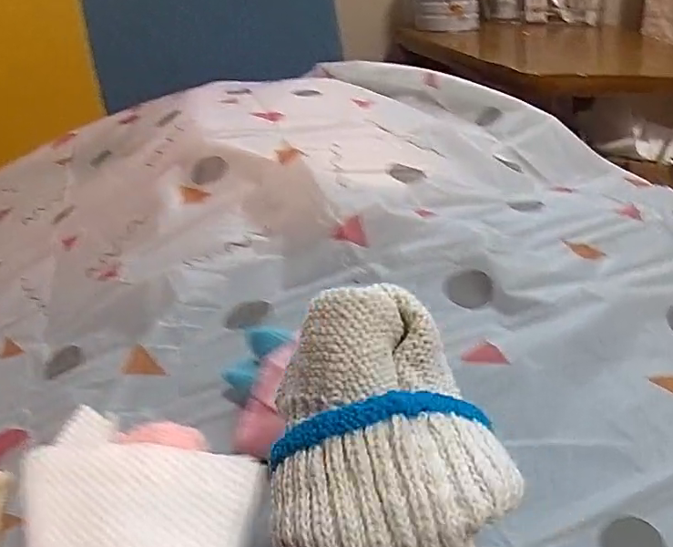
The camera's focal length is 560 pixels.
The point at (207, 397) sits 0.301 m from the camera.
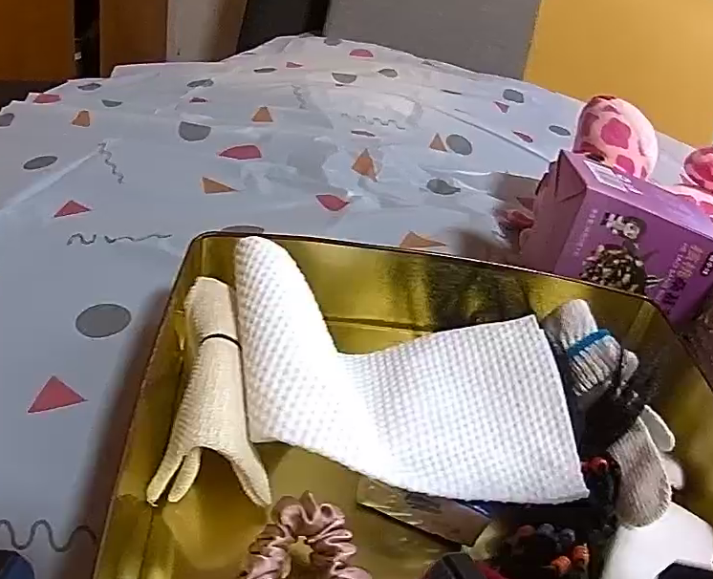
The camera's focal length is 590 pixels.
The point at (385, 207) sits 0.457 m from the camera.
